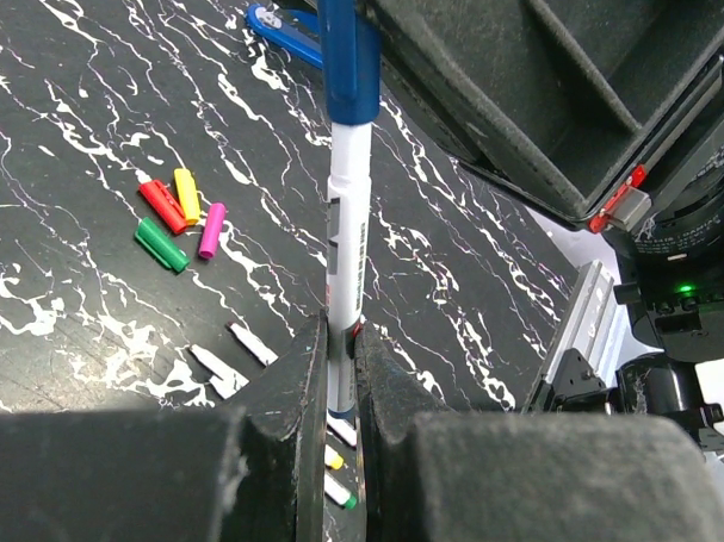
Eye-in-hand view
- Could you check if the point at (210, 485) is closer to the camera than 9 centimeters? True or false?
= true
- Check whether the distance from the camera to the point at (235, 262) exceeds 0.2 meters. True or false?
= true
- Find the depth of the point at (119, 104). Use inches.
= 13.5
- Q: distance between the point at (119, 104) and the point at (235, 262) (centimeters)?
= 14.8
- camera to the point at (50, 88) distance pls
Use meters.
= 0.316
